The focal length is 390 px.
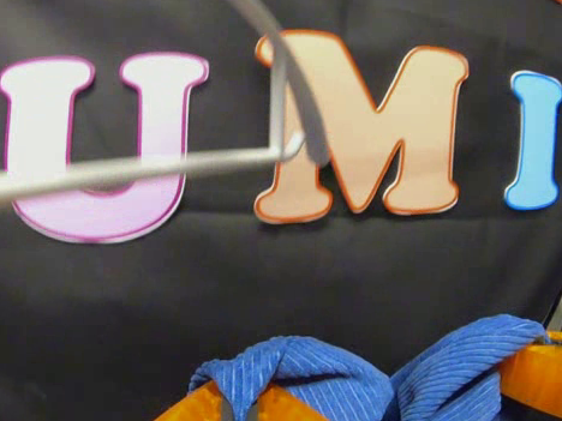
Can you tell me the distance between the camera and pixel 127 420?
1.682 feet

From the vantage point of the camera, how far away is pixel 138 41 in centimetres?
46.9

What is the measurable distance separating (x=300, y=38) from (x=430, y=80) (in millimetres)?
209

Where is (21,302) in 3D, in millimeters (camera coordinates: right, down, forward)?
(-372, 155, 449)

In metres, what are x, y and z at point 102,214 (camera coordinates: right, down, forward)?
(-0.238, 0.006, 0.475)

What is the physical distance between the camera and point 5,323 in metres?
0.45

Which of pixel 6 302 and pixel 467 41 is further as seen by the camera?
pixel 467 41

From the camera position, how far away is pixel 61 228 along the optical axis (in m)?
0.46

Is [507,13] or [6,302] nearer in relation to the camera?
[6,302]

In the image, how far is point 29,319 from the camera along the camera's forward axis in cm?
45.4

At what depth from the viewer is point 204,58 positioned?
48.7 cm

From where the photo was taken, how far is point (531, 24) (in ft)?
1.78

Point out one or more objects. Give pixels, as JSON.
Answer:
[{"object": "blue ribbed cloth", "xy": [430, 394]}]

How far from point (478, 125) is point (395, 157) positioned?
0.19m

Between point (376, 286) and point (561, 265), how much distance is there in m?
0.38

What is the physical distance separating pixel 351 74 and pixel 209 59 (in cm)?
19.6

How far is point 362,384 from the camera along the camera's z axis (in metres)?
0.14
